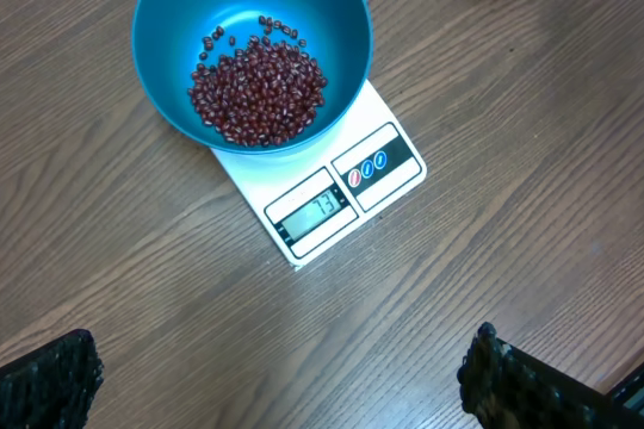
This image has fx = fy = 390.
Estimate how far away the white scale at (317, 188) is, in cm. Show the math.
Real span ≈ 15.2 cm
Edges: (254, 211), (393, 116)
Span in pixels = √((393 - 254)² + (211 - 116)²) = 168 px
Distance from the camera = focal length · real span / span in pixels = 390 · 15.2 / 168 = 35.3 cm
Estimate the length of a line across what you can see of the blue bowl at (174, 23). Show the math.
Real span ≈ 15.9 cm
Edges: (140, 77), (366, 77)
Span in pixels = 366 - 140 = 226 px
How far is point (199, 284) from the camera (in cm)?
35.3
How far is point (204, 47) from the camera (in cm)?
33.0
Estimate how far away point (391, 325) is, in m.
0.36
